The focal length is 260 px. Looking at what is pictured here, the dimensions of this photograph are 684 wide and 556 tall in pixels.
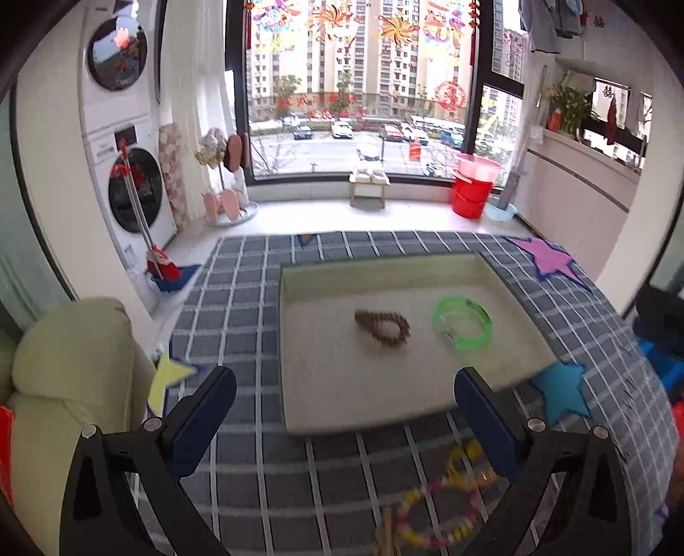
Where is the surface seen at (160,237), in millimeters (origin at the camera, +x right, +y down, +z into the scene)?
(-1151, -344, 1330)

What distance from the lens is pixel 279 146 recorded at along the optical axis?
1722 millimetres

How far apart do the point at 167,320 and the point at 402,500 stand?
1.21 m

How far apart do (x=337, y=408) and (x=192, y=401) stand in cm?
16.4

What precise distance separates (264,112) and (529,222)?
7.224 ft

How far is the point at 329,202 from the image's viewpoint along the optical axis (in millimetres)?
1882

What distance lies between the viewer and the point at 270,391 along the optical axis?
23.0 centimetres

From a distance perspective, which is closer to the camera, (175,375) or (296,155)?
(175,375)

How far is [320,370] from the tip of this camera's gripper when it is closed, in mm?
126

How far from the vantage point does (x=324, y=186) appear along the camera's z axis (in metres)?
1.88

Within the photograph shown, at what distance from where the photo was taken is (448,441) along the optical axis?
0.634 ft

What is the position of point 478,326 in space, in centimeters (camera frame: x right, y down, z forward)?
(16.1, 4.0, 28.9)

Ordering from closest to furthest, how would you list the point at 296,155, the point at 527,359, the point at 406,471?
the point at 406,471 < the point at 527,359 < the point at 296,155

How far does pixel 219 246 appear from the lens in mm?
410

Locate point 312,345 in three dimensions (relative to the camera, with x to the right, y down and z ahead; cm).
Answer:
(-3.4, 5.5, 27.0)

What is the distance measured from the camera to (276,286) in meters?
0.34

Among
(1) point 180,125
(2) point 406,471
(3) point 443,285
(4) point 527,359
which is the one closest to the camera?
(2) point 406,471

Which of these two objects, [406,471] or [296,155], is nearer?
[406,471]

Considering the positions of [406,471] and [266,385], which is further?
[266,385]

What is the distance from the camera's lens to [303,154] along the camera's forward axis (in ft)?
5.86

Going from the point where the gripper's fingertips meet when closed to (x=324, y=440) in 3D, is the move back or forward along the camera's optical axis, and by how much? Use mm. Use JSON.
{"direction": "forward", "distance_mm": 67}

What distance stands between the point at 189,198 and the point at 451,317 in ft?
6.13

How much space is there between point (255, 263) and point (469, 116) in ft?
6.83

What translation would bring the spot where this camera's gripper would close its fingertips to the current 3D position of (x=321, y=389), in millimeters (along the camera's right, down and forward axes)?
(-22, 55, 102)

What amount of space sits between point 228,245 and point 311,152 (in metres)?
1.68

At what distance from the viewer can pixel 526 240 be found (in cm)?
47.2

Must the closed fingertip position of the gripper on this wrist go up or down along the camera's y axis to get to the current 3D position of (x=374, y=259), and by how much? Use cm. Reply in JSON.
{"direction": "up", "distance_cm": 7.7}
